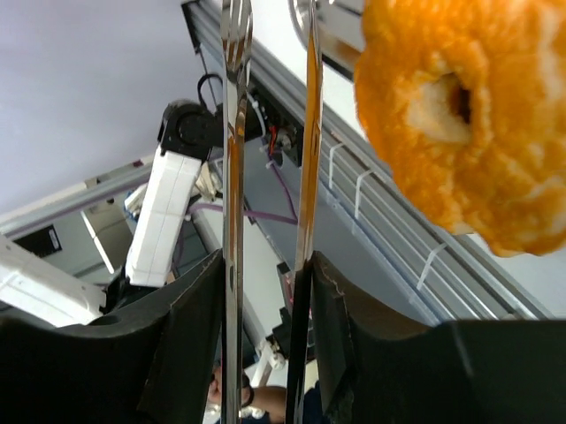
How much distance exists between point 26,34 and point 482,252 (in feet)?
2.322

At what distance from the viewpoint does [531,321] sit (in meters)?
0.034

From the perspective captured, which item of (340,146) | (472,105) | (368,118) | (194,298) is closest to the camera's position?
(194,298)

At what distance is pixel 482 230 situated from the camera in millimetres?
150

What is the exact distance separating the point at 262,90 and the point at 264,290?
2150mm

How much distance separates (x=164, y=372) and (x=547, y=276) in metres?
0.206

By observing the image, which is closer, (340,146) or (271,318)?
(340,146)

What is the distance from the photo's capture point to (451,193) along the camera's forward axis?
0.156m

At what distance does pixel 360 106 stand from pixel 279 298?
2.358 m

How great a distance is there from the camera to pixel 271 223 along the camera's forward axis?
82.7cm

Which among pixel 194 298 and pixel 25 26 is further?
pixel 25 26

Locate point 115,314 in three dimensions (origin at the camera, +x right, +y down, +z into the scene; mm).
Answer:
(-39, 23, 80)

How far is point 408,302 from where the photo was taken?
35.7 cm

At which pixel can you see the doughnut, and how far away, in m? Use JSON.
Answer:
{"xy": [460, 116], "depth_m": 0.155}

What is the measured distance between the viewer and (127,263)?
500 mm

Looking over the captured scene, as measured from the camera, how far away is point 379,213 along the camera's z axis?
33.5cm

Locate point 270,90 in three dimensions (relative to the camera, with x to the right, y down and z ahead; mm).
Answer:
(-17, -164, 446)

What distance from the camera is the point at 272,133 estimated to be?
487mm
